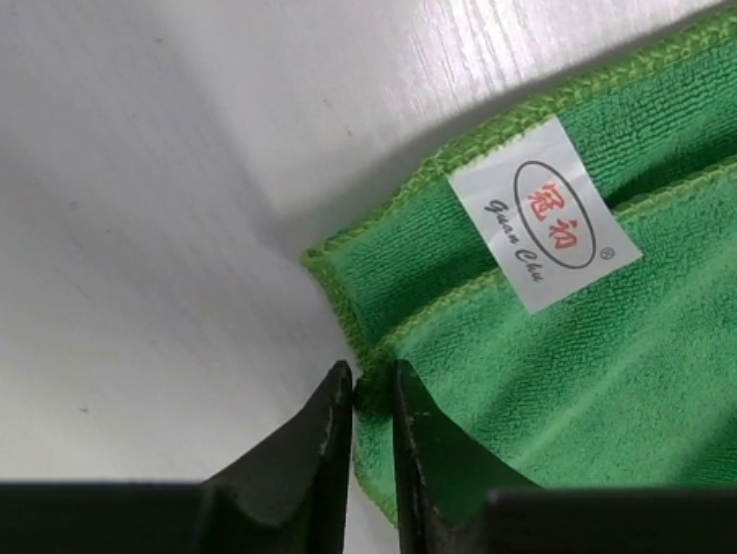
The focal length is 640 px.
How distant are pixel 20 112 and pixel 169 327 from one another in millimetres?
58

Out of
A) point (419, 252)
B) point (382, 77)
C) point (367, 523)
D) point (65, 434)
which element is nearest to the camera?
point (382, 77)

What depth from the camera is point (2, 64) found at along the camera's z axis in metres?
0.115

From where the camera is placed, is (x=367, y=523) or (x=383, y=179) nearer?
(x=383, y=179)

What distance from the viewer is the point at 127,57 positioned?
116 millimetres

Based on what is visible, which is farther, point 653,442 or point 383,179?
point 653,442

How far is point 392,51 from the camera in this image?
0.117 meters

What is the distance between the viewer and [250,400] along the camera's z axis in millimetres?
170

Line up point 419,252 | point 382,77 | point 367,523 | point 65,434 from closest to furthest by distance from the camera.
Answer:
point 382,77 → point 419,252 → point 65,434 → point 367,523

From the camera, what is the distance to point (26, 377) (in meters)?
0.161

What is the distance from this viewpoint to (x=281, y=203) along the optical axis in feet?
0.442

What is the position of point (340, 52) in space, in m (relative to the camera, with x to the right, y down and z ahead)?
(-0.006, -0.042, 0.117)

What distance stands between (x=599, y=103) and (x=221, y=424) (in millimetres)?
127

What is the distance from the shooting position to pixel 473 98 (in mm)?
123

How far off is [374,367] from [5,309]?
0.089 meters

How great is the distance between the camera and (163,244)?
0.458 ft

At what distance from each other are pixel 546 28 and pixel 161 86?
0.240ft

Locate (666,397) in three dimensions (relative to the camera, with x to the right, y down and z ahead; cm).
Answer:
(8.3, 3.3, 17.3)

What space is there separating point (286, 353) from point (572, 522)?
5.27 inches

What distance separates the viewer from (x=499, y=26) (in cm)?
11.5

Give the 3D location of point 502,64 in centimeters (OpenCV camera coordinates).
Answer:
(2.5, -4.1, 11.9)

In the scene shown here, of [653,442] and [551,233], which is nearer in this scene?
[551,233]
